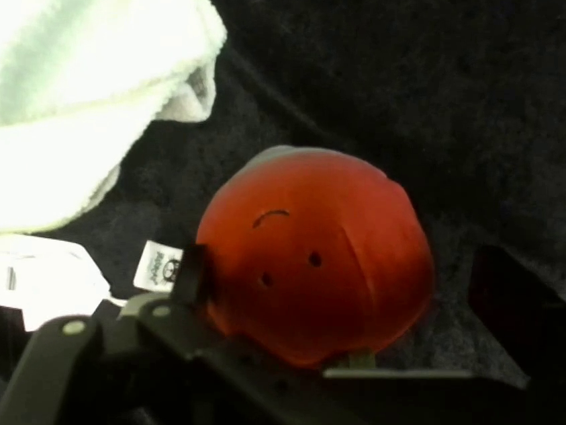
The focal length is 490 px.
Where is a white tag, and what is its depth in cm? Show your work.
Location: (161, 256)
Edges: (151, 290), (164, 245)
Span in the image = sqrt((164 - 151)^2 + (290 - 245)^2) = 47 px
True span: about 2.1 cm
Depth = focal length * true span / span in the image = 490 * 2.1 / 47 = 21.9 cm
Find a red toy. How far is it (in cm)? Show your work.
Location: (313, 237)
Edges: (283, 146), (338, 354)
Span in the image = sqrt((338 - 283)^2 + (354 - 146)^2) = 215 px
True span: about 6.7 cm
Depth = focal length * true span / span in the image = 490 * 6.7 / 215 = 15.3 cm
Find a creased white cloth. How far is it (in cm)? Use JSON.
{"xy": [9, 56], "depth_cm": 10.9}
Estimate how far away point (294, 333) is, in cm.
14.4
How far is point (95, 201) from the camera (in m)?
0.165
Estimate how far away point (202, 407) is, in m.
0.095
